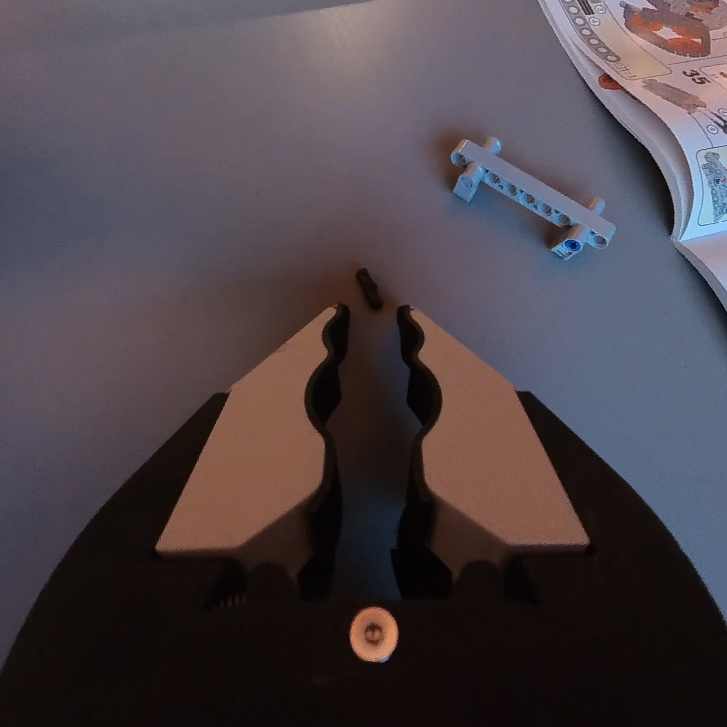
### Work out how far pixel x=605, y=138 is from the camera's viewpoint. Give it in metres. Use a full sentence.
In this image, the depth of pixel x=605, y=138 is roughly 0.184 m.

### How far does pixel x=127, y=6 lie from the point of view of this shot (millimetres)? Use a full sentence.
The camera is separated from pixel x=127, y=6 by 188 mm.

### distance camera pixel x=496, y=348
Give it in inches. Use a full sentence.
Along the camera's viewing axis, pixel x=496, y=348 is 6.1 in out.

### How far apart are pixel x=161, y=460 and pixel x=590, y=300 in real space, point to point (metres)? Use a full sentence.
Measured in 3D, the distance from pixel x=161, y=460 to pixel x=590, y=300 is 0.160 m.

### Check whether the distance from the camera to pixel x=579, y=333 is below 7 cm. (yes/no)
No.

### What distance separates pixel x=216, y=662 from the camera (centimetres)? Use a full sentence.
The camera is separated from pixel x=216, y=662 by 5.0 cm.

